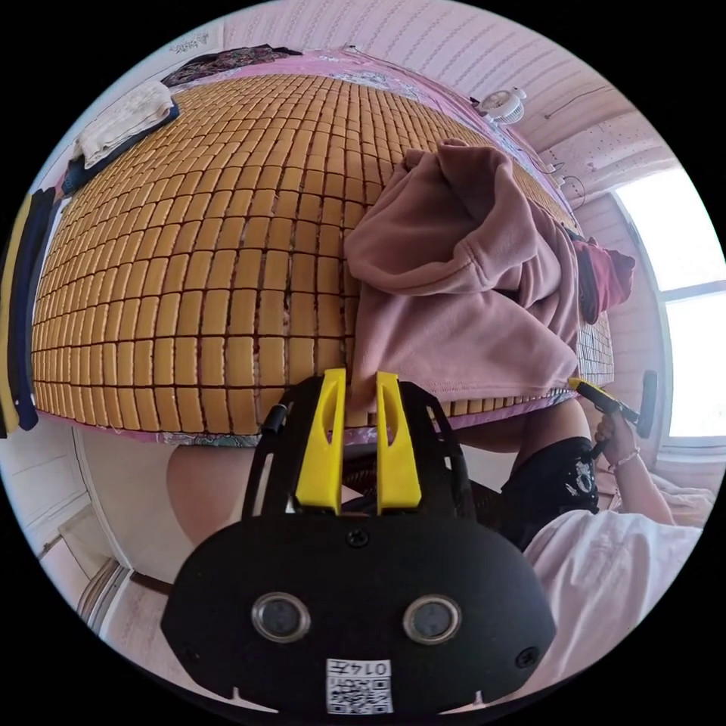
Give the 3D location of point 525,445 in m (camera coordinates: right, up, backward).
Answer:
(0.504, -0.238, -0.532)

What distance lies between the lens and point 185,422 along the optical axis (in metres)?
0.178

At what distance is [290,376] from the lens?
214 millimetres

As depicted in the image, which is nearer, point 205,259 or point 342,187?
point 205,259

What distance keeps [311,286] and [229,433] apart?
187mm

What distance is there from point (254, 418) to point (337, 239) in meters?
0.233

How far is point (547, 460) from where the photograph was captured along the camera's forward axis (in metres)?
0.402

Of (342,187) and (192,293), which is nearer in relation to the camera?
(192,293)

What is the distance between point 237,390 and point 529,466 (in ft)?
2.239

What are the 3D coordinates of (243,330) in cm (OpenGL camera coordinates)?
(-12.6, 4.0, -19.9)

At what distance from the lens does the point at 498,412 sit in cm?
31.5

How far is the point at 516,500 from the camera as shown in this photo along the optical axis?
0.398 meters

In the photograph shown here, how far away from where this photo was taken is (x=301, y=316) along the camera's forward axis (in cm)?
21.9

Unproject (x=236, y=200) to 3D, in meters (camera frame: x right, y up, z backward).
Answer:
(-0.169, 0.222, -0.195)

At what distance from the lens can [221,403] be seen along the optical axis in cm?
19.1

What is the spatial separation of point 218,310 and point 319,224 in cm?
16.2

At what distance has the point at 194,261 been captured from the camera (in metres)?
0.181

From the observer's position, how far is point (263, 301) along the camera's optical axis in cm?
20.5

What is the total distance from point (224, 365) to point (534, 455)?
726mm

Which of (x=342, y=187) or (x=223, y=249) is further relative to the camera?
(x=342, y=187)
